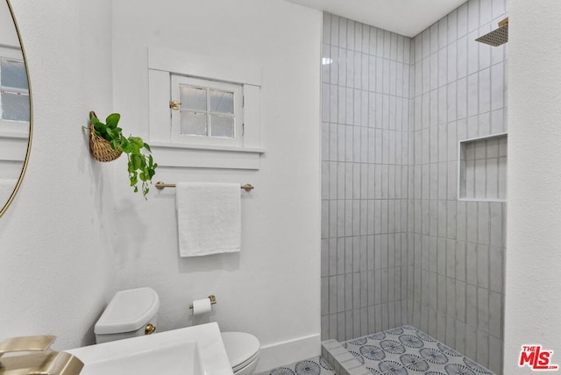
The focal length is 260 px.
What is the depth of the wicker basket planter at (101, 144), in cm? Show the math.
Opposite edges: (90, 112), (120, 156)
Actual size ≈ 21.6 cm
Apparent size = sqrt((120 - 90)^2 + (156 - 112)^2) = 53 px
Depth = focal length * actual size / apparent size = 260 * 21.6 / 53 = 106.0 cm
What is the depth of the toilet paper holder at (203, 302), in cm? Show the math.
Opposite edges: (189, 308), (216, 299)
Actual size ≈ 17.7 cm
Apparent size = sqrt((216 - 189)^2 + (308 - 299)^2) = 28 px
Depth = focal length * actual size / apparent size = 260 * 17.7 / 28 = 164.4 cm
